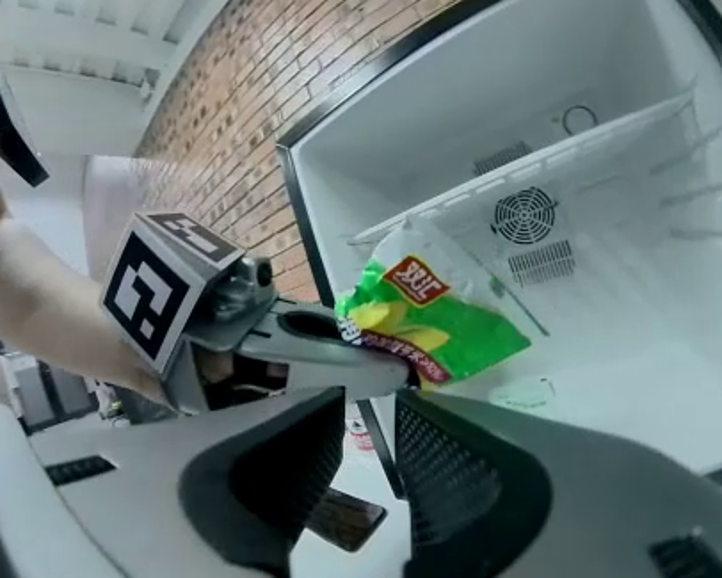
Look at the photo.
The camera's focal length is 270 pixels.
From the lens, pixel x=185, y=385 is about 5.3in away.
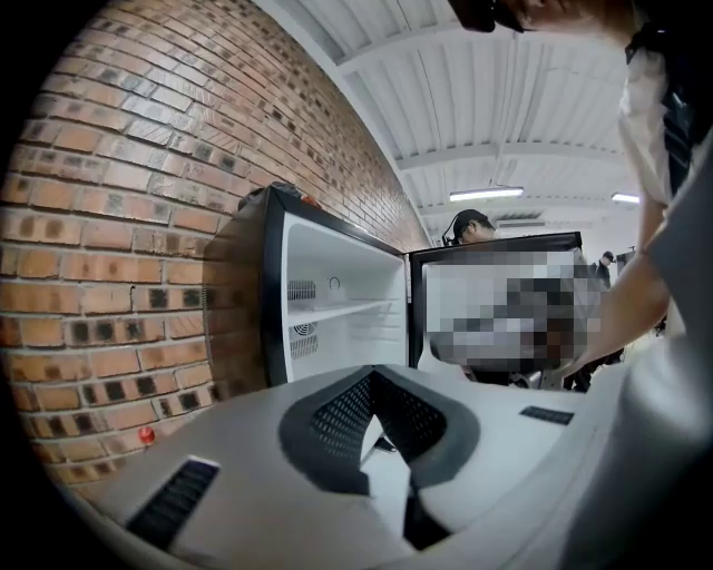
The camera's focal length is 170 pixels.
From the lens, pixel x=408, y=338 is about 18.4in away.
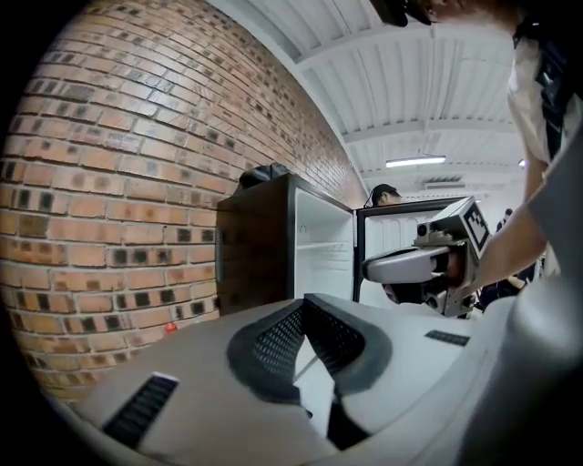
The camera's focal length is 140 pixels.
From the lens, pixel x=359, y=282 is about 18.6in away.
